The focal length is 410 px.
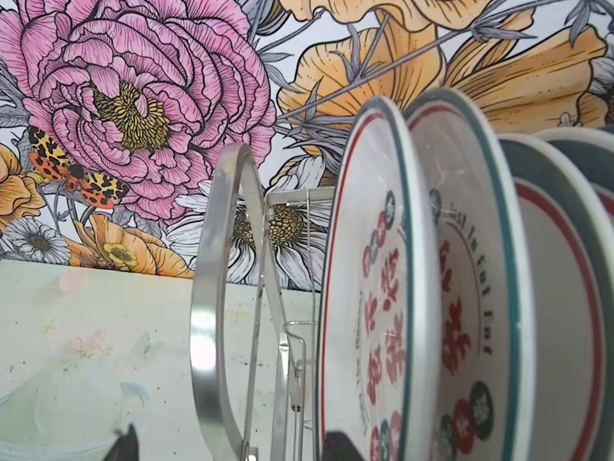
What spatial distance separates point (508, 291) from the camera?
12.2 centimetres

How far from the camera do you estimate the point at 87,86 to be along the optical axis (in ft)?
1.489

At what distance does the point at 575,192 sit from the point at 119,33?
1.400 feet

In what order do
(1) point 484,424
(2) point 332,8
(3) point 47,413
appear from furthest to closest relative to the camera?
(3) point 47,413, (2) point 332,8, (1) point 484,424

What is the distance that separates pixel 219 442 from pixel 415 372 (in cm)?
10.1

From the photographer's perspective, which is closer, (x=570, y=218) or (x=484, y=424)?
(x=484, y=424)

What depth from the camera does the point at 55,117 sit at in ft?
1.597

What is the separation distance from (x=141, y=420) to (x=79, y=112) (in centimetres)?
39.4

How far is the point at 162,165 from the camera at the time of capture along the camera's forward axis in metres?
0.528

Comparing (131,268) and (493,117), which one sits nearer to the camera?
(493,117)

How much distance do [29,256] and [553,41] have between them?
0.843 m

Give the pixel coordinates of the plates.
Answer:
(562,340)

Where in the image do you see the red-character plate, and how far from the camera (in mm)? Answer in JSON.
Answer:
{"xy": [365, 277], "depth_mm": 253}

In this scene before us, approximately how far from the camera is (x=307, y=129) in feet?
1.546

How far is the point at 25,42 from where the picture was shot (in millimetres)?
419

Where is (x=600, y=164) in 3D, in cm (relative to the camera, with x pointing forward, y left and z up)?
(18.0, -10.8, 2.4)

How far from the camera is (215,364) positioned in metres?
0.160

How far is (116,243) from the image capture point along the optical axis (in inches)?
25.85

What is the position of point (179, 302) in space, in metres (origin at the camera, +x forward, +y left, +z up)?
(0.654, 0.214, -0.113)
